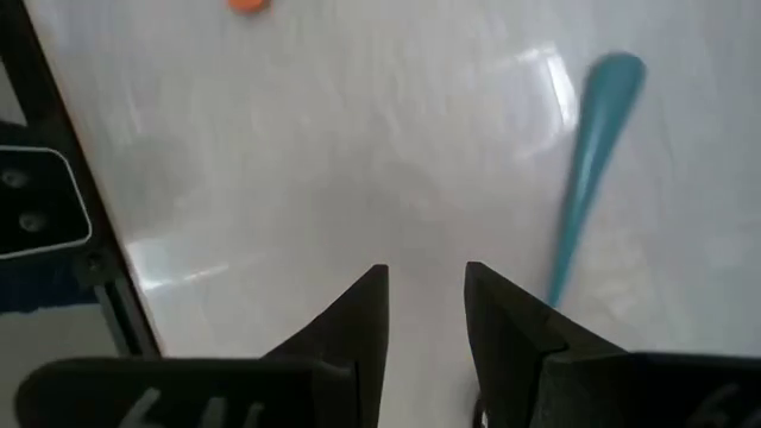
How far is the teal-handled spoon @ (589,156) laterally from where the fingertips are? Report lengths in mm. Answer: 66 millimetres to the right
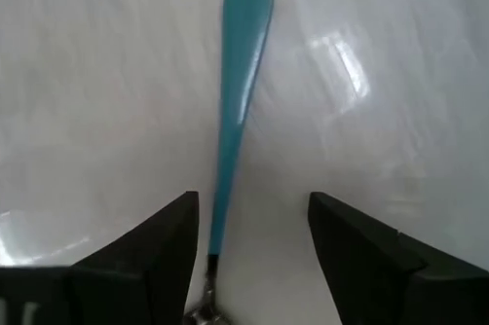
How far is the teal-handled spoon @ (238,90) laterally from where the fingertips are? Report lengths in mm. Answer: 7 millimetres to the left
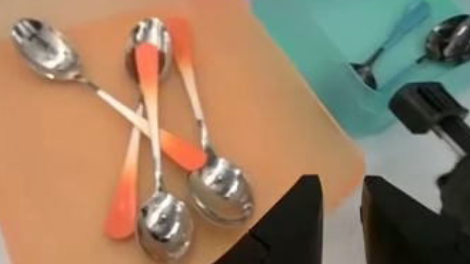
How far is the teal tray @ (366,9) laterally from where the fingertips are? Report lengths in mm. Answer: 57 millimetres to the right
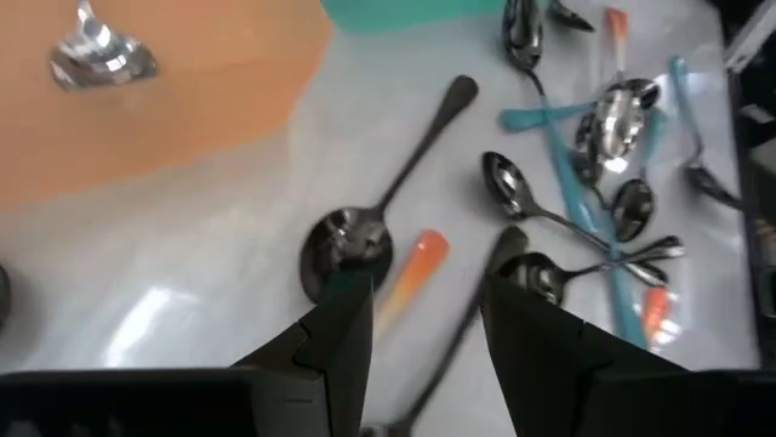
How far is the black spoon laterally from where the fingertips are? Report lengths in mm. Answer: 12 millimetres to the left
